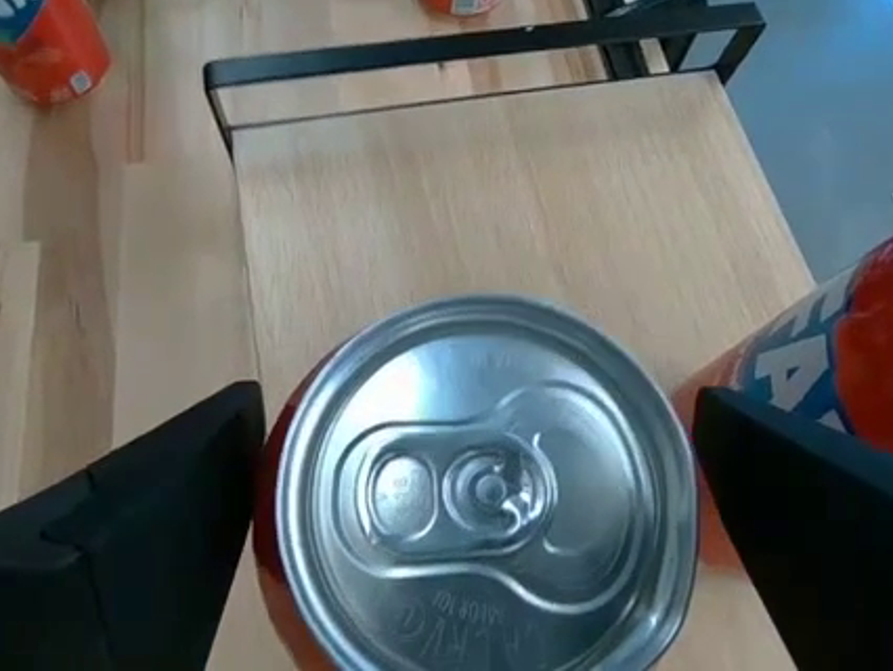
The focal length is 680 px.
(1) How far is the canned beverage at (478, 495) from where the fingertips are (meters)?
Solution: 0.027m.
